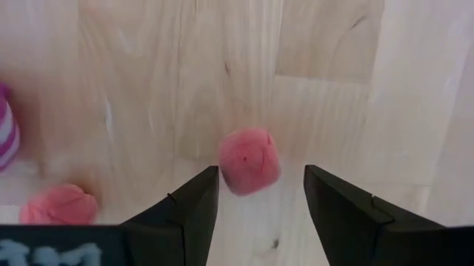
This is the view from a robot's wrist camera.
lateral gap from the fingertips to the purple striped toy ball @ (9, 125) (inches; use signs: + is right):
-4.1
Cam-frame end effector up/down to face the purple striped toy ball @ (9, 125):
up
